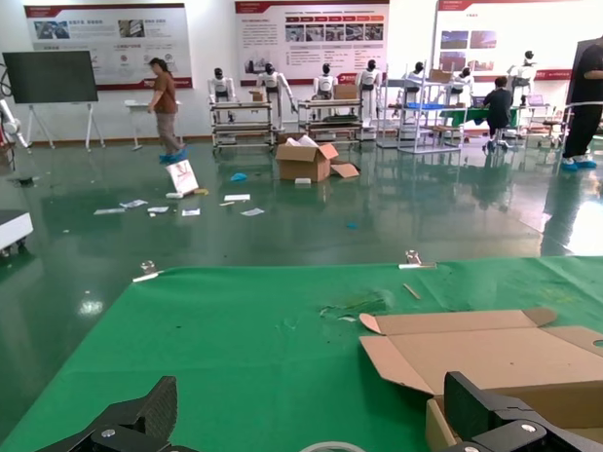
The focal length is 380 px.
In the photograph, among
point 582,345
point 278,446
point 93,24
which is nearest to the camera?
point 278,446

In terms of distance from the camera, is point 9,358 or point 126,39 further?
point 126,39

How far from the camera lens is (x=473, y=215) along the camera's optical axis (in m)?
3.27

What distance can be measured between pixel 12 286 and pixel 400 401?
2.42 m

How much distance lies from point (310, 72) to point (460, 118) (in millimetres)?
2315

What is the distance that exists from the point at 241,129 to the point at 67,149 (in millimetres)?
2806

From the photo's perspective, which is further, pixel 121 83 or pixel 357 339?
pixel 121 83

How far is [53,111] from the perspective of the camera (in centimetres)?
574.3

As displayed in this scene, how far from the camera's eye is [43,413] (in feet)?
1.54

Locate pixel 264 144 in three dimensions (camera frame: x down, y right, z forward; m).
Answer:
(-1.246, -0.566, 5.855)

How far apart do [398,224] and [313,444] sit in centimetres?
281.0

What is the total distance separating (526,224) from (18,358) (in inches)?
132.99

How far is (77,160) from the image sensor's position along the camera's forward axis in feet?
17.60

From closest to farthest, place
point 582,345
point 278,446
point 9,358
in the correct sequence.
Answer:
point 278,446 < point 582,345 < point 9,358

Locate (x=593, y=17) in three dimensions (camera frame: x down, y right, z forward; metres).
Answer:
(-2.955, 4.133, 5.395)

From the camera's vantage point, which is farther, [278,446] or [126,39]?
[126,39]

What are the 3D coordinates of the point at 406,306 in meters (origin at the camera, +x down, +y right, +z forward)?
(0.144, 0.189, 0.687)

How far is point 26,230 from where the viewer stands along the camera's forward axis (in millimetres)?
2522

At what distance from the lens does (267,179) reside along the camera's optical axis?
14.489 feet

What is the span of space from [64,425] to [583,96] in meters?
5.75

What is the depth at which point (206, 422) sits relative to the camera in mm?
455

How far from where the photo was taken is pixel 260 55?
5.68 m

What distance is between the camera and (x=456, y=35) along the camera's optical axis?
573.9 cm
